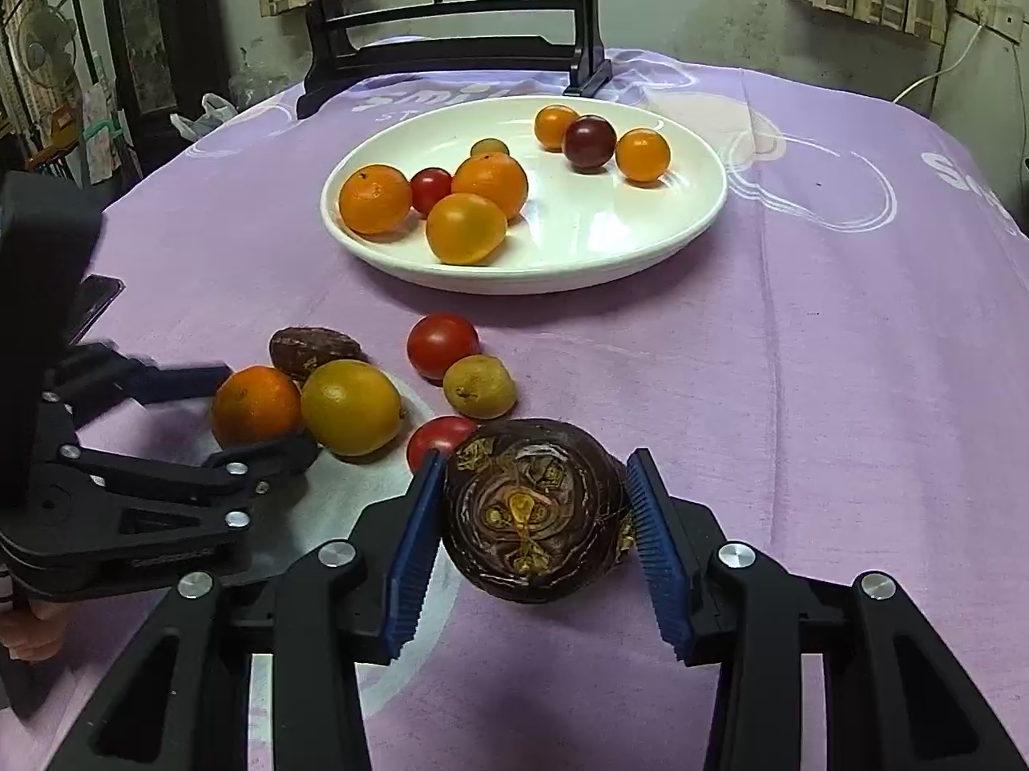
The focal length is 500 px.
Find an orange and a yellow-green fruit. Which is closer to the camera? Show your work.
Orange: at (373, 201), depth: about 26.0 cm
Yellow-green fruit: at (480, 389), depth: about 18.8 cm
Depths: 18.8 < 26.0
Closer: yellow-green fruit
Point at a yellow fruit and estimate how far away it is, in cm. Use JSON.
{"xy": [351, 407], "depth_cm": 17.3}
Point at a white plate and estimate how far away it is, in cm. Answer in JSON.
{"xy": [587, 230], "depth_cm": 28.4}
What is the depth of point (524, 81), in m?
0.496
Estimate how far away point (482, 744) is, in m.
0.111
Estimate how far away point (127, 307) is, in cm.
27.2
